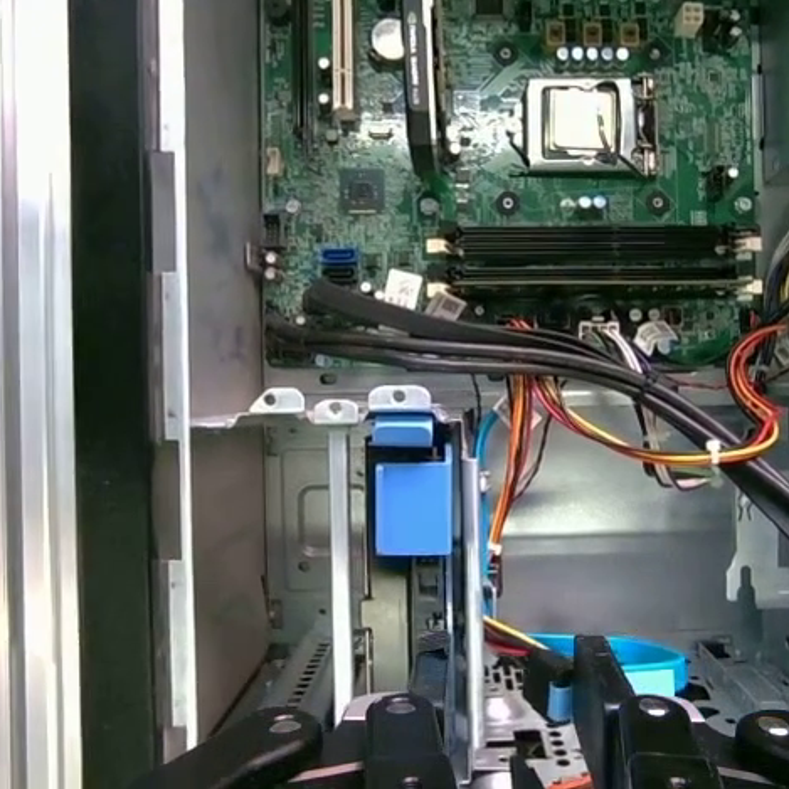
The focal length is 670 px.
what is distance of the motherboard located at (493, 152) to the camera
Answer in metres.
0.327 metres
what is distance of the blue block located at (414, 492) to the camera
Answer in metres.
0.186 metres
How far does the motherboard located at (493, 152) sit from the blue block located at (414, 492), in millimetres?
205 millimetres
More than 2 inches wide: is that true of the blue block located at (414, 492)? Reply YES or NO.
NO
